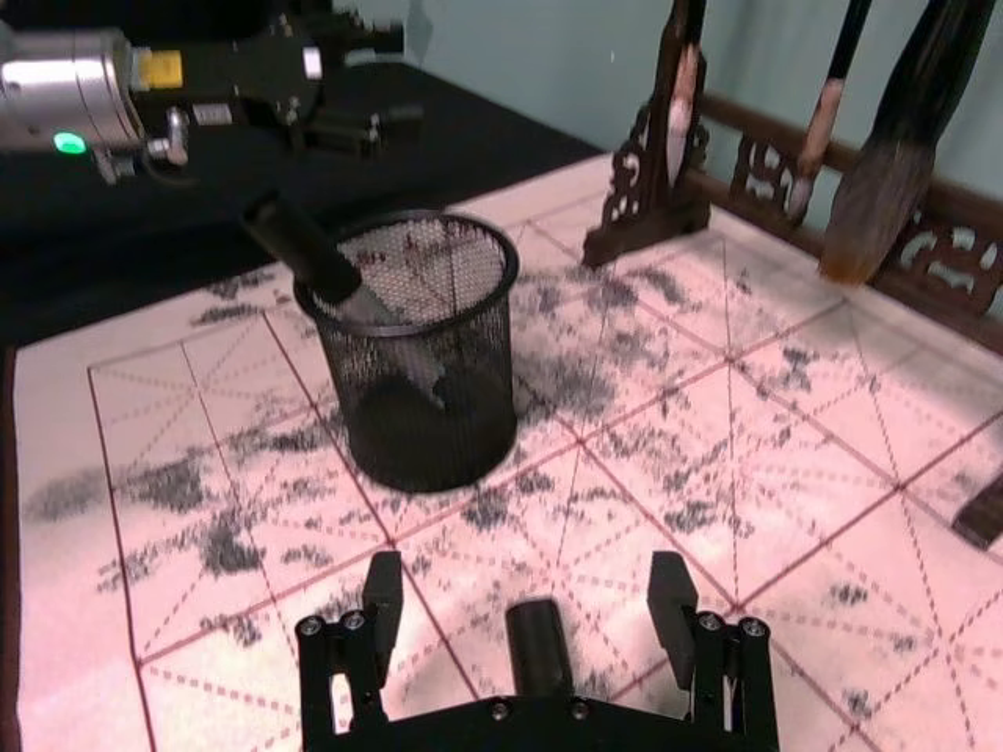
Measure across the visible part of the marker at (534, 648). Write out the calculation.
Real size: about 1.9 cm
Opposite edges: (510, 653), (564, 644)
Size in the image = sqrt((564 - 510)^2 + (653 - 644)^2) = 55 px
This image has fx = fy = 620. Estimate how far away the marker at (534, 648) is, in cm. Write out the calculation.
Depth = focal length * real size / size in the image = 620 * 1.9 / 55 = 21.4 cm
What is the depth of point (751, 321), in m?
0.357
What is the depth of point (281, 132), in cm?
32.2
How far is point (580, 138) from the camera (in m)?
0.583
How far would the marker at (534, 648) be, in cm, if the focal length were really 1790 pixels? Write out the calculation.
Depth = focal length * real size / size in the image = 1790 * 1.9 / 55 = 61.8 cm
